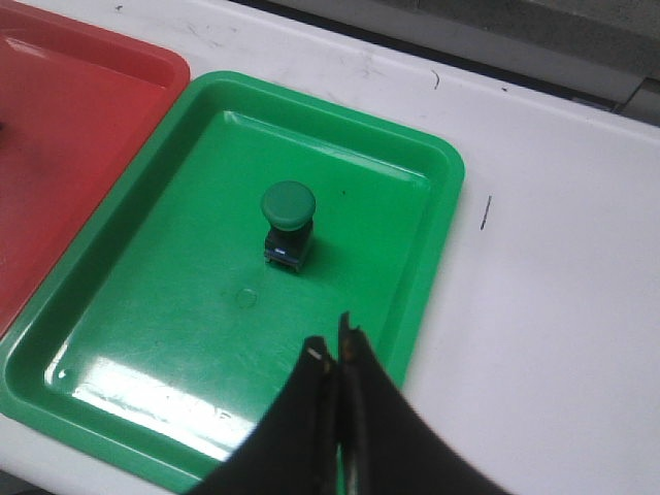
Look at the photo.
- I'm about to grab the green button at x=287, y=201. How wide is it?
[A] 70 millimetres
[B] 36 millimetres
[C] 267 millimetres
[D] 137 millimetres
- [B]
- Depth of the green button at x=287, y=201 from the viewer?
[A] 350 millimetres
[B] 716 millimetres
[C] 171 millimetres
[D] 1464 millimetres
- [A]
